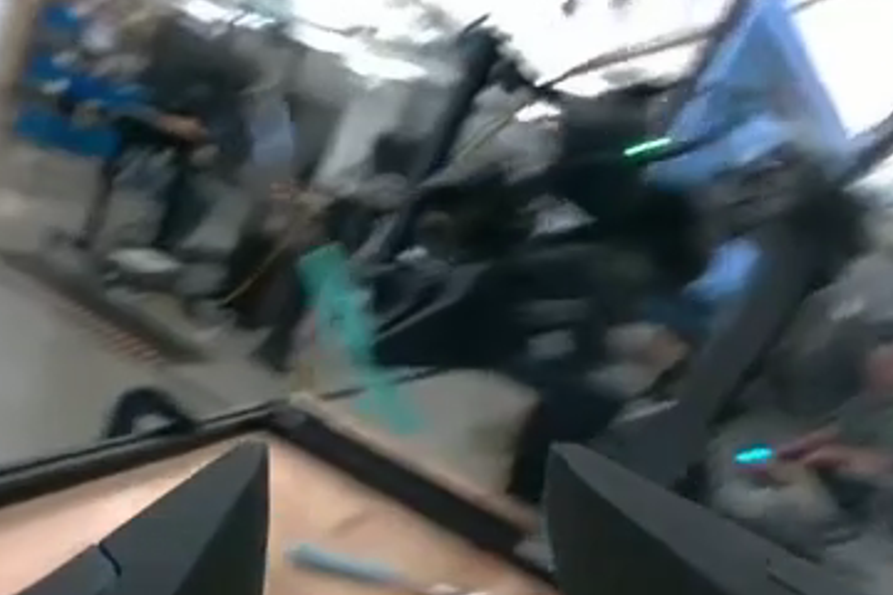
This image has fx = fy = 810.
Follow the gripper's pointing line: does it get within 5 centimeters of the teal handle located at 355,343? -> no
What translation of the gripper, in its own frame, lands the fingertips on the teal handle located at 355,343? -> left: 0.1 centimeters, then down: 9.0 centimeters, then forward: 29.4 centimeters
